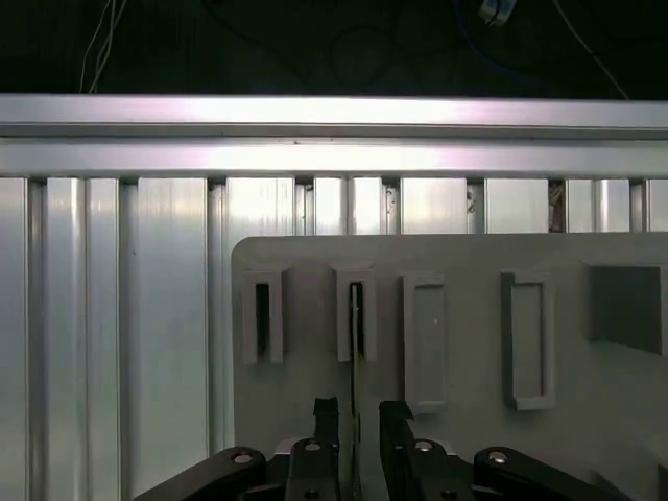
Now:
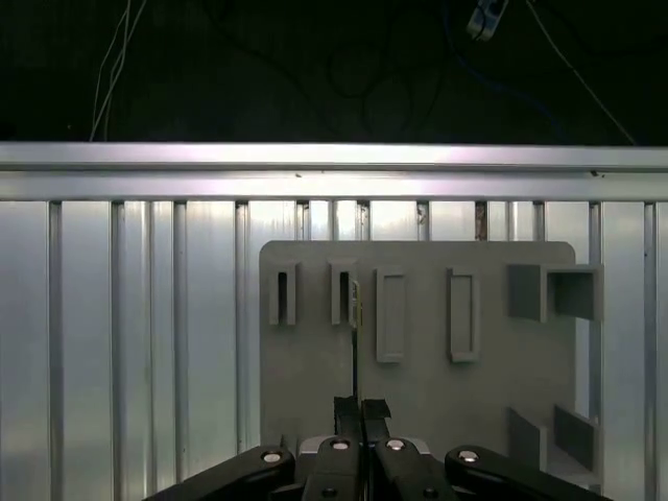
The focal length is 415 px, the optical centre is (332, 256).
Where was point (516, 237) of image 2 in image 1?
[606, 229]
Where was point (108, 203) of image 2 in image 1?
[23, 180]
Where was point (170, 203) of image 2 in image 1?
[114, 181]
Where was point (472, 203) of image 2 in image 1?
[544, 181]
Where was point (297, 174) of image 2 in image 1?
[296, 142]
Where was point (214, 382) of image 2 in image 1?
[177, 437]
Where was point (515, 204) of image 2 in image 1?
[604, 183]
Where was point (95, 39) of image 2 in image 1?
[79, 23]
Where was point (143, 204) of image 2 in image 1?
[75, 182]
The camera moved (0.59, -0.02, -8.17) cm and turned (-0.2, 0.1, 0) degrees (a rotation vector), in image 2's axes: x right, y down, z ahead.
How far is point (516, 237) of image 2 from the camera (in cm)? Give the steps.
Same point in image 1: (606, 229)
Lens distortion: small
Without the rotation = (606, 229) rotated by (0.2, -0.1, 0) degrees = (605, 228)
Parallax in x = 605 - 516 = 89 px
Pixels from centre = 605 - 332 = 273 px
Depth = (focal length * move right - pixels from centre * move ahead) / parallax = (415 * 0.59 - 273 * (-8.17)) / 89 = (244.85 - (-2230.41)) / 89 = 2475.26 / 89 = 27.8 cm
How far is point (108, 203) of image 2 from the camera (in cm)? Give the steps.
Same point in image 1: (23, 180)
Lens distortion: small
Without the rotation = (23, 180) rotated by (0.2, -0.1, 0) degrees = (22, 178)
Parallax in x = 22 - 108 = -86 px
Pixels from centre = 22 - 332 = -310 px
Depth = (focal length * move right - pixels from centre * move ahead) / parallax = (415 * 0.59 - (-310) * (-8.17)) / (-86) = (244.85 - 2532.7) / (-86) = -2287.85 / (-86) = 26.6 cm
